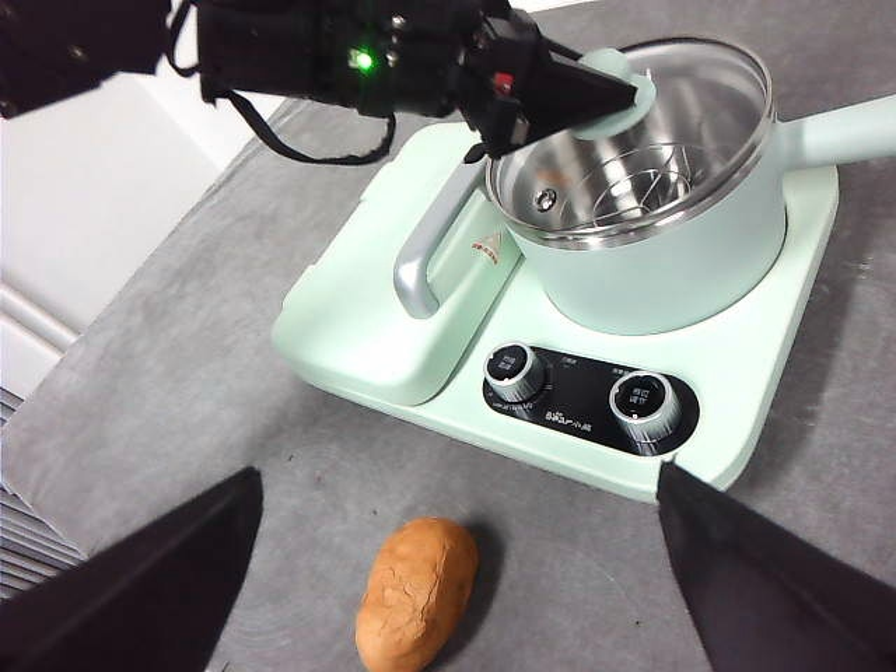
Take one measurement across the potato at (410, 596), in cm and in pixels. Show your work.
True size ≈ 5.7 cm
Edges: (368, 583), (462, 612)
Size in the image = √((462 − 368)² + (612 − 583)²) = 98 px
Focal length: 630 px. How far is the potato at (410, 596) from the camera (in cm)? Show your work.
Distance from the camera = focal length × true size / size in the image = 630 × 5.7 / 98 = 36.6 cm
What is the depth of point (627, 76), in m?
0.32
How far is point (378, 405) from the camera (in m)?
0.45
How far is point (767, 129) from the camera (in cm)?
30.7
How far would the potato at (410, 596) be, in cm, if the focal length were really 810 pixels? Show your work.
Distance from the camera = focal length × true size / size in the image = 810 × 5.7 / 98 = 47.1 cm
